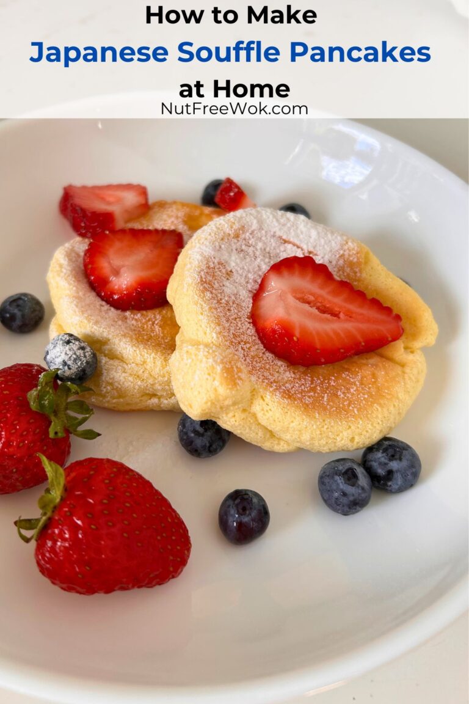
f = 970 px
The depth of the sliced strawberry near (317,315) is 29.4 cm.
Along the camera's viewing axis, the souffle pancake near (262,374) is 28.8 cm out.
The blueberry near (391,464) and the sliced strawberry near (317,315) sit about 5.0 cm from each other.
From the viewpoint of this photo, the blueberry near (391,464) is 28.5 cm away.
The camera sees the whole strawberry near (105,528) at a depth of 25.0 cm.
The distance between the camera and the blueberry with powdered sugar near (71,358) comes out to 29.0 cm.
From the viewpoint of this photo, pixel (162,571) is 25.7 cm away.
